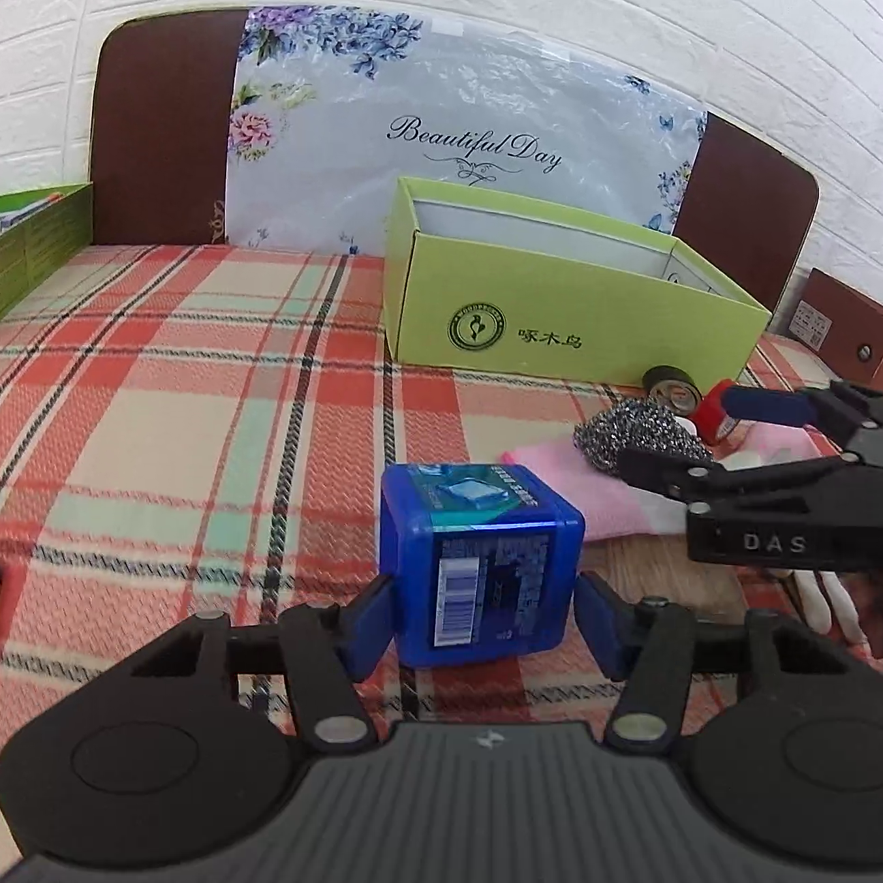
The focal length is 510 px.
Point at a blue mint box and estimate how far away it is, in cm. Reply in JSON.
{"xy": [479, 563], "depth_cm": 12.9}
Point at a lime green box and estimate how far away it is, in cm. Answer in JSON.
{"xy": [565, 317], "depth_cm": 31.2}
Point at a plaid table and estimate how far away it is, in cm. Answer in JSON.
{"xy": [155, 419], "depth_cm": 22.3}
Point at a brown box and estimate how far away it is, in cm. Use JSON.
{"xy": [879, 337], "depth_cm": 48.2}
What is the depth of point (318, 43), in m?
0.32
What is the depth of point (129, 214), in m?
0.38
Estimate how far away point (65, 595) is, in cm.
13.8
